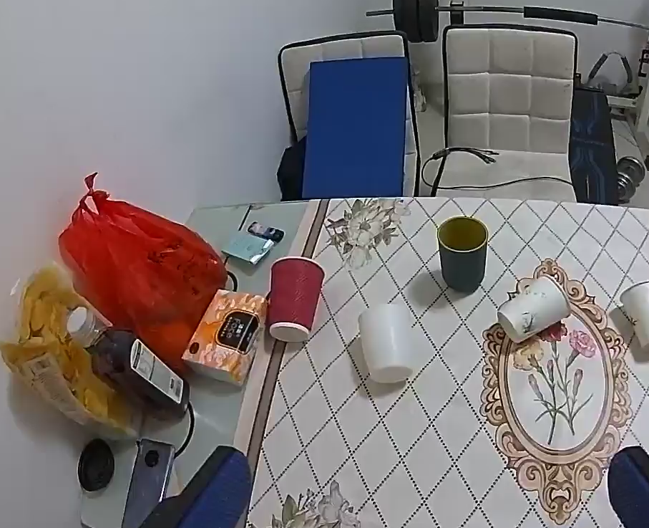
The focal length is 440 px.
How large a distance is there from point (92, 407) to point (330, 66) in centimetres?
111.6

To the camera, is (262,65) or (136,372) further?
(262,65)

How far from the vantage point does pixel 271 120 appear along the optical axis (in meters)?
1.344

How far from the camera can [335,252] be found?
789mm

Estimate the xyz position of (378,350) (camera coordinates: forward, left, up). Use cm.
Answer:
(57.5, -7.0, -11.5)

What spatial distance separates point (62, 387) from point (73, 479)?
23.4 centimetres

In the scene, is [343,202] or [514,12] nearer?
[343,202]

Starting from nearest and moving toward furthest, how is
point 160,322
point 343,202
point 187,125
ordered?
point 160,322 → point 343,202 → point 187,125

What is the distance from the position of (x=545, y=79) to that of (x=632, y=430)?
1.082 meters

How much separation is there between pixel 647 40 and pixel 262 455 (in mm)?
2572

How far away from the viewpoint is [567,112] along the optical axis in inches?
46.00

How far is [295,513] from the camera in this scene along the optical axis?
1.689 ft

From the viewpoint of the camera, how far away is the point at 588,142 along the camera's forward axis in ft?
5.443

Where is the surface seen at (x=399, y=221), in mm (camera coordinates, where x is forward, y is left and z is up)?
(800, -136, 80)

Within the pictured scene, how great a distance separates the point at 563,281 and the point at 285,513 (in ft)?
1.800

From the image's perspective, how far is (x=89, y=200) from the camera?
23.97 inches

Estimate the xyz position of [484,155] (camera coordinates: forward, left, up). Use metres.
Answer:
(1.338, -0.502, 0.366)

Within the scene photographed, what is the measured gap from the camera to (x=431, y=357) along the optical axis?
60.9 centimetres

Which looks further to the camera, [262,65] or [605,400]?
[262,65]

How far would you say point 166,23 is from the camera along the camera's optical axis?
0.803 metres

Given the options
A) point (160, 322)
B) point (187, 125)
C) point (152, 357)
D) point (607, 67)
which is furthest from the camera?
point (607, 67)

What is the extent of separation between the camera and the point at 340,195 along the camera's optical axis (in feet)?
4.188

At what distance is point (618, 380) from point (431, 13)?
1.796 metres
